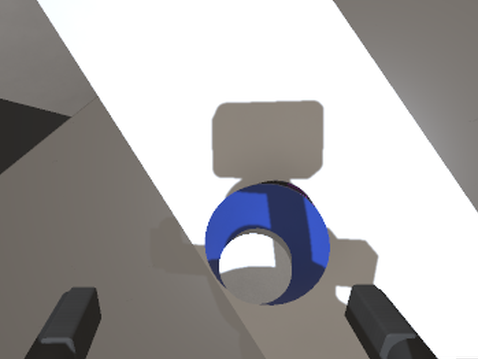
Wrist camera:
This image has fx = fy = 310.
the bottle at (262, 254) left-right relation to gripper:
right
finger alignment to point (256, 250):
right 13 millimeters, up 18 millimeters
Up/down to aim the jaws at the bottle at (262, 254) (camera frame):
up
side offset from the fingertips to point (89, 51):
left 111 millimeters
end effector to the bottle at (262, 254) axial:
9 millimeters
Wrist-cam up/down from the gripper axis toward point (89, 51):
up
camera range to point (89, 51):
289 millimeters
